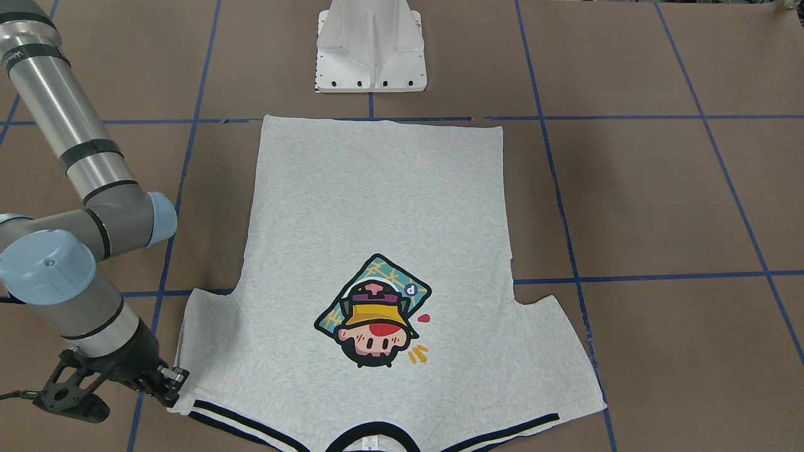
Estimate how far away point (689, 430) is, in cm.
75.3
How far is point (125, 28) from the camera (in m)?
1.080
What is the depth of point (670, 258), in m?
0.886
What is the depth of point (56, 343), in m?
0.767
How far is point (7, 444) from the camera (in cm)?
69.9
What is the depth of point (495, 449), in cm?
72.5
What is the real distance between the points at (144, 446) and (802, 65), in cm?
171.2
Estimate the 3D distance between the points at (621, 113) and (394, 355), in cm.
78.2
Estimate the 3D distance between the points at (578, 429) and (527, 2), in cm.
106.6
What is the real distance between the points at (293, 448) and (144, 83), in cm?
87.6
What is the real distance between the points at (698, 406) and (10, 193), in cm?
138.4
